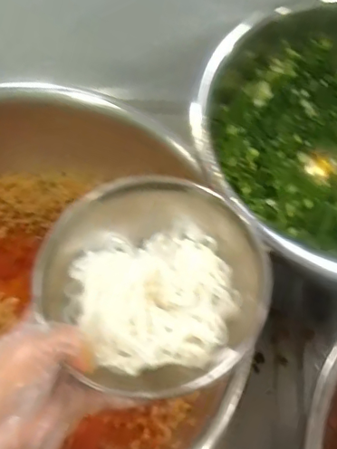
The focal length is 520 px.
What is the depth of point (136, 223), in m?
0.380
